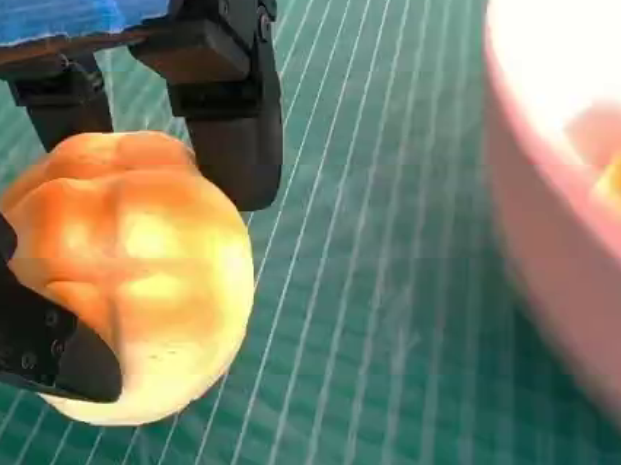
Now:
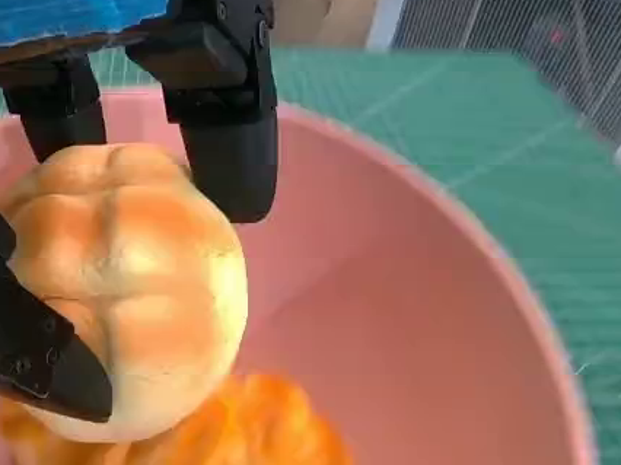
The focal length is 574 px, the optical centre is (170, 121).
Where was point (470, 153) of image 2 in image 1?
out of view
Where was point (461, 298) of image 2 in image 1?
out of view
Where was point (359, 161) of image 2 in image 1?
out of view
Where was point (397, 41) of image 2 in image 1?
out of view
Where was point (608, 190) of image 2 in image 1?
out of view
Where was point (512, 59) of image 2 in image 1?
out of view
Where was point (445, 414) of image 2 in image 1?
out of view
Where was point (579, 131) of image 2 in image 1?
out of view
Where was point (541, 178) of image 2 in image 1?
out of view
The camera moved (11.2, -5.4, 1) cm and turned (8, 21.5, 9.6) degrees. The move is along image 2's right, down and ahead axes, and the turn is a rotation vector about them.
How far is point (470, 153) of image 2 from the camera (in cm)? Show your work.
Match in image 1: out of view, so can't triangulate
Depth ~ 34.2 cm
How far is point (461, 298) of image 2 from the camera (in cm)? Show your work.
Match in image 1: out of view, so can't triangulate
Depth ~ 17.2 cm
